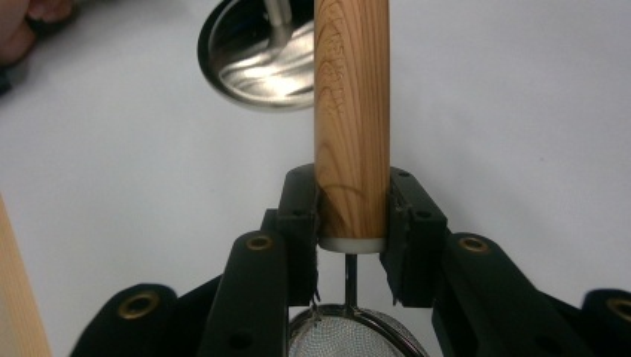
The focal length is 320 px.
Operator: pixel x=180, y=134 vs the wooden-handled strainer at pixel x=351, y=112, which is further away
Robot: pixel x=180, y=134
Operator: Checking: how far is pixel x=128, y=150 from my camera right now, in centimetres? Roughly is fine.
Robot: 24 cm
Operator: If you measured from the camera, would pixel x=380, y=139 or pixel x=535, y=262 be closer?
Robot: pixel x=380, y=139
Operator: quick q: pixel x=101, y=219 farther from cam than pixel x=139, y=23?
Robot: no
Operator: Kindly provide the distance between pixel x=139, y=23 and the wooden-handled strainer at pixel x=351, y=112. Use centimetres. Roughly is fine.
Robot: 29 cm
Operator: Could you estimate how far pixel x=506, y=164 is from the camera, in centimetres? Roughly is fine.
Robot: 21 cm
Operator: Not the pixel distance, the real one: how far is pixel x=535, y=262 from pixel x=380, y=139, in centimetres? Roughly is fine.
Robot: 16 cm
Operator: what is distance between pixel x=180, y=134 and pixel x=506, y=164
Use centimetres. Roughly is fine.
Robot: 23 cm
